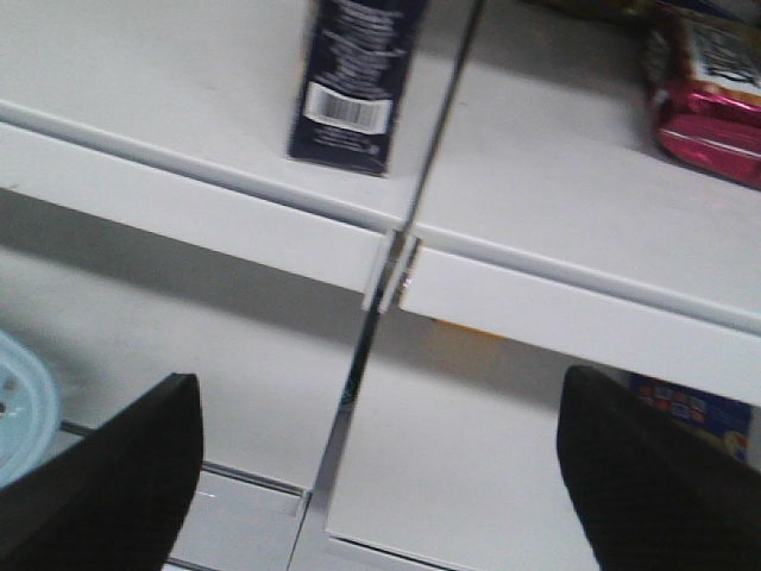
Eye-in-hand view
### how far to strafe and how far to raise or lower to aim at the red packet
14.3 cm right and 4.8 cm up should do it.

### Compute the x-y correction (gripper frame, no approach) needed to point the gripper at the box.
It needs 0.9 cm left and 5.8 cm up.

### Need the left-right offset of the basket wrt the fingertips.
21.5 cm left or so.

### would 9 cm of forward travel leave the gripper short of the basket
True or false?
True

